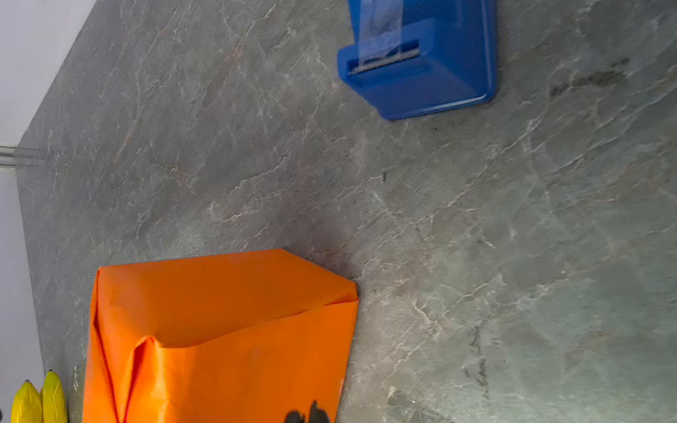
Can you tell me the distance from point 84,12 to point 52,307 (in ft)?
1.424

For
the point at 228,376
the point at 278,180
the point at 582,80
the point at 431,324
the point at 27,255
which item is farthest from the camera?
the point at 27,255

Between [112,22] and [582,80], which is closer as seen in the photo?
[582,80]

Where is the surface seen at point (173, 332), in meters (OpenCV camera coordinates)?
(-0.065, 0.045, 0.138)

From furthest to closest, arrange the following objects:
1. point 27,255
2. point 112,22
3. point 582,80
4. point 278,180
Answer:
point 27,255 > point 112,22 > point 278,180 > point 582,80

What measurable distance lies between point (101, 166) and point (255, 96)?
28.7 centimetres

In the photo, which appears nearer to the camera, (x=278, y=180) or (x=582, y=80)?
(x=582, y=80)

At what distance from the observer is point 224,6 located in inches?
12.08

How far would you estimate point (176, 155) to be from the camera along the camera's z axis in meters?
0.352

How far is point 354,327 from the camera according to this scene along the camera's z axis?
9.26 inches

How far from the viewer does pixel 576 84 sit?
0.576ft

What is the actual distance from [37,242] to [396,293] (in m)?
0.685

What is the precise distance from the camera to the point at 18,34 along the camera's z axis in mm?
478

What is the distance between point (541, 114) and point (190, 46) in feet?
0.966

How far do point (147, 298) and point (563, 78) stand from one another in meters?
0.209

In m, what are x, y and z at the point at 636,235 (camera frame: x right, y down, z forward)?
(0.123, 0.010, 0.165)

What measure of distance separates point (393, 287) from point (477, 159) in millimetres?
83

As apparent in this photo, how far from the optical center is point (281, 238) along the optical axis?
0.275 m

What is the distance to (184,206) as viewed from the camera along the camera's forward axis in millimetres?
345

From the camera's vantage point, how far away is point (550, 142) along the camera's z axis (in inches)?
7.14

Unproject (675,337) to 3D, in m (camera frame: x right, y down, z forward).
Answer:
(0.133, 0.047, 0.159)

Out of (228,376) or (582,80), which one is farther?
(582,80)

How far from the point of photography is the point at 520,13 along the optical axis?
0.187 metres
